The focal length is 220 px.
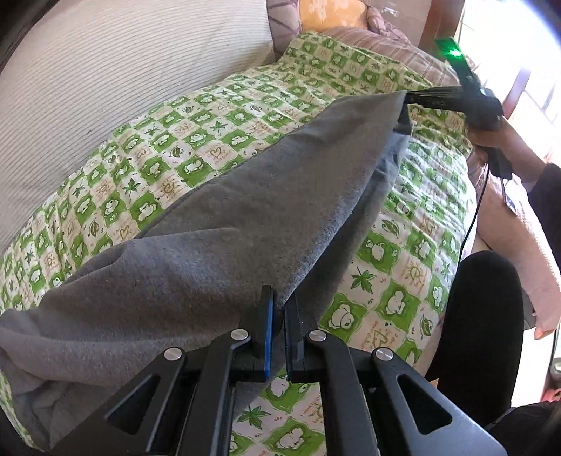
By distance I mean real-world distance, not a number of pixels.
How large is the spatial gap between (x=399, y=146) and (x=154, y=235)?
345mm

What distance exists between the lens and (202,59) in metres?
0.36

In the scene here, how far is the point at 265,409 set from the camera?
0.14 m

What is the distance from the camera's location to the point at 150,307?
0.14 m

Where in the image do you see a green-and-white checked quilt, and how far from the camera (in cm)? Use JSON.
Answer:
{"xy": [196, 140], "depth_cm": 27.5}

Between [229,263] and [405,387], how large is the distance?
0.14m

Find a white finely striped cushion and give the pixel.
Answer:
[105,91]

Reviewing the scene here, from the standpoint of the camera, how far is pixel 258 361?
68 millimetres

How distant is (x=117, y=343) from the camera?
13.2 cm

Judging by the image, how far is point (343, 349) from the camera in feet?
0.22

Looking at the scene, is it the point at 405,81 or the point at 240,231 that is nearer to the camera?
the point at 240,231

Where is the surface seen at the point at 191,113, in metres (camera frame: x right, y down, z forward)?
(-0.149, -0.215, 0.309)

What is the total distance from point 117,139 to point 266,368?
419 mm

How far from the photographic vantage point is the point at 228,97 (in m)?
0.33

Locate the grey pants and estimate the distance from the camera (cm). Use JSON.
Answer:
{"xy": [196, 260], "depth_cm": 16.0}

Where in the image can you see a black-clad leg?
(480, 330)

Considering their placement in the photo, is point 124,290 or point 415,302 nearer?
point 124,290

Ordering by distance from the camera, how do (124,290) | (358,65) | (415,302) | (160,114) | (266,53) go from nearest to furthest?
(124,290) < (415,302) < (160,114) < (358,65) < (266,53)

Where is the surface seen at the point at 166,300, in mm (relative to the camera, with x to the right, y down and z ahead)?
(-84, 48, 144)

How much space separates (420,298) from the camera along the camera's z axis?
183mm

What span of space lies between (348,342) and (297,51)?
65.8cm
